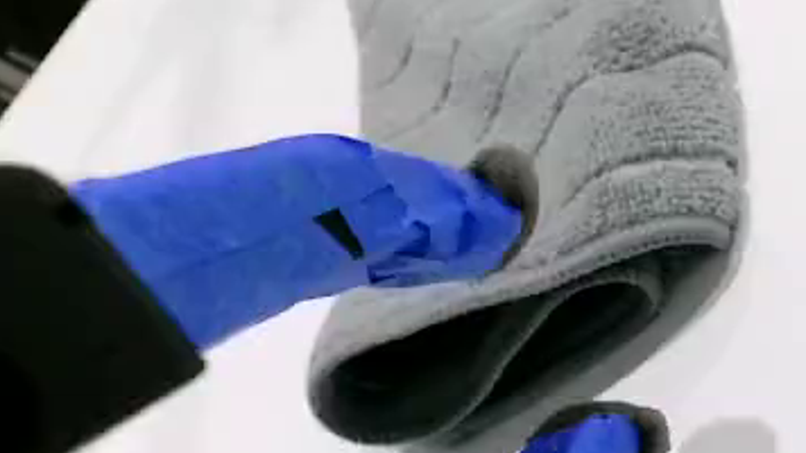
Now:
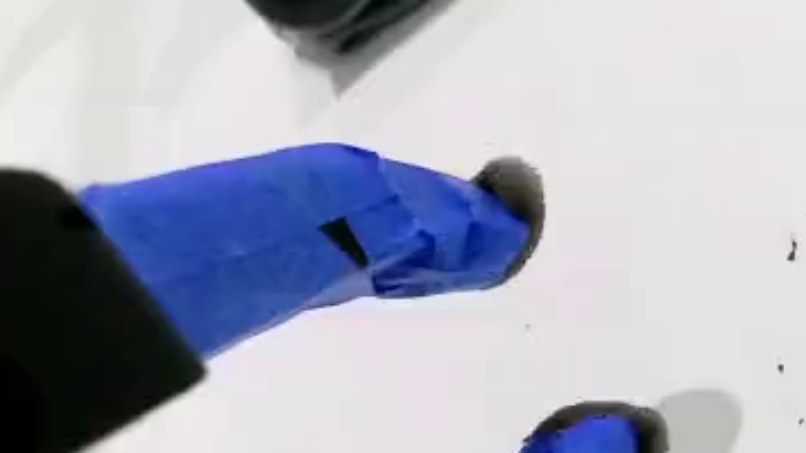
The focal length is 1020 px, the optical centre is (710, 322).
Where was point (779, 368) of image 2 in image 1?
out of view
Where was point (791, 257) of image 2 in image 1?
out of view
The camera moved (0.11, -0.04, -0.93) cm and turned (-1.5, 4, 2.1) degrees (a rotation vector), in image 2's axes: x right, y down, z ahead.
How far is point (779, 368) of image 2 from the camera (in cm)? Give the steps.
Same point in image 1: out of view, so can't triangulate
Estimated depth: about 17.1 cm
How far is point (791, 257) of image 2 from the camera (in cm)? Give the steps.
Same point in image 1: out of view, so can't triangulate
Estimated depth: about 17.6 cm
